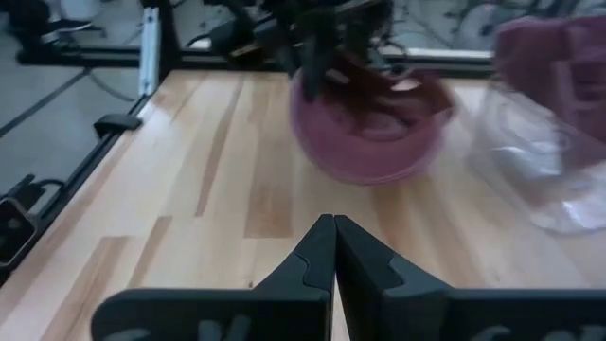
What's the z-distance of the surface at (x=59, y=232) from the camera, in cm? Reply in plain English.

Its depth is about 28.4 cm.

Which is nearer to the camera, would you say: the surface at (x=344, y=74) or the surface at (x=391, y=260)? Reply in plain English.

The surface at (x=391, y=260), it seems.

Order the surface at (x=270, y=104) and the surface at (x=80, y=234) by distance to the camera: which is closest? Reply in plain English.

The surface at (x=80, y=234), it seems.

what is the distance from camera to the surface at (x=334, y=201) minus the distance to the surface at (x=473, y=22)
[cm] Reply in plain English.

Just about -273.0 cm.

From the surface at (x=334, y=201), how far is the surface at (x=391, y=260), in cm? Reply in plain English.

Roughly 26.5 cm in a straight line.

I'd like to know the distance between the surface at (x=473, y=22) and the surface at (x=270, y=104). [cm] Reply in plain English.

I'd say 341.8 cm.

